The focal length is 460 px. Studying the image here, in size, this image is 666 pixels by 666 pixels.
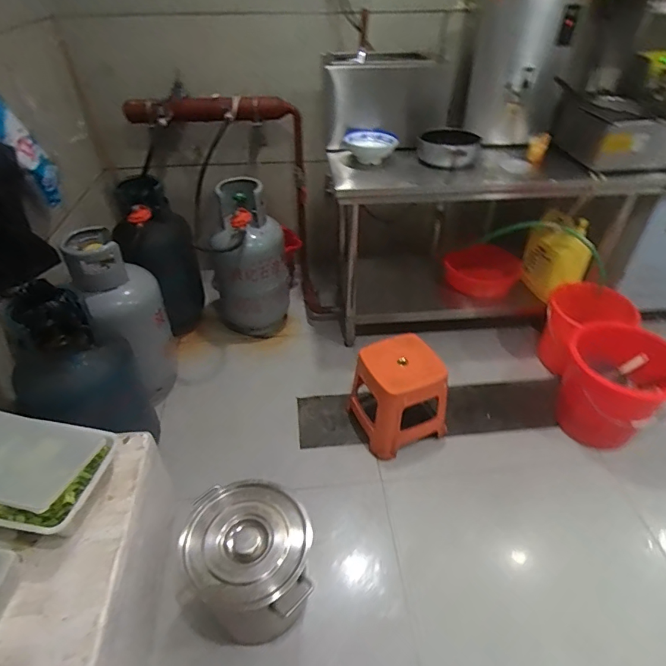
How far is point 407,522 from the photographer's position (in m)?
1.44

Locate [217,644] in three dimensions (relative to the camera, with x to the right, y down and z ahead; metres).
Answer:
(-0.293, 0.791, 1.164)

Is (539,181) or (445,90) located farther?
(445,90)

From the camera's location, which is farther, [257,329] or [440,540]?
[257,329]

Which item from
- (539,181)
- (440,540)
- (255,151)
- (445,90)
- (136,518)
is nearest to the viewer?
(136,518)

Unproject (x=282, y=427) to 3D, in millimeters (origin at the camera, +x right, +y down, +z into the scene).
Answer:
(-180, 338, 1647)

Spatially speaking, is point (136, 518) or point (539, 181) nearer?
point (136, 518)

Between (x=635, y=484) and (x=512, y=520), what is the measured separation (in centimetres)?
46.5

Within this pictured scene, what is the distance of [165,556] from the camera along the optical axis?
4.126 feet

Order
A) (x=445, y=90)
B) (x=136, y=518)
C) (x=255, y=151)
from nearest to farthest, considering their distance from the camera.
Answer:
(x=136, y=518) < (x=445, y=90) < (x=255, y=151)

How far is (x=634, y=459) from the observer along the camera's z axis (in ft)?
5.24

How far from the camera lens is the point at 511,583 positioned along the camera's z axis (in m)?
1.31

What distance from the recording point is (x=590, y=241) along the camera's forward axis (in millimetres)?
1743

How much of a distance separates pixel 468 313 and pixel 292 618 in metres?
1.35

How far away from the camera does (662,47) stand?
1.76 m

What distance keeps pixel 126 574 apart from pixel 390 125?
1818mm

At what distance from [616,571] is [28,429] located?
1.66 meters

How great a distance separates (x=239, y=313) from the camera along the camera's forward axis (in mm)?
1927

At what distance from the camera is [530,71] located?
59.58 inches

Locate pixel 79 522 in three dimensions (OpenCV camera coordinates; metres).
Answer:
(-0.582, 0.437, 1.056)

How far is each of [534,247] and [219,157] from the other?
134.4 cm

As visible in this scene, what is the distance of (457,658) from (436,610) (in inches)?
4.58

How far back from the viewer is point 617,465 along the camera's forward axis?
1.59m
